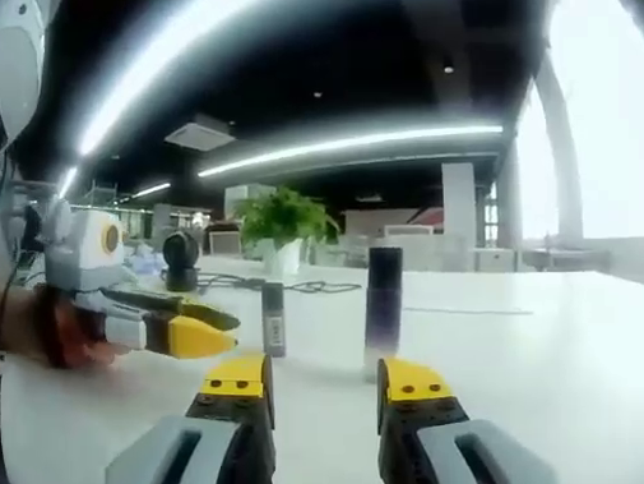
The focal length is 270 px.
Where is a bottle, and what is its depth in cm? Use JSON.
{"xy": [383, 294], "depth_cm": 21.8}
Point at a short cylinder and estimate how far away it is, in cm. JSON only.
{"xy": [274, 318], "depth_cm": 26.4}
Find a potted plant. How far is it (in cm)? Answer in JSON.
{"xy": [285, 221], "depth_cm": 89.2}
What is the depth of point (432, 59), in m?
2.244
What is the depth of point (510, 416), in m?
0.129
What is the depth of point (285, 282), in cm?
76.3
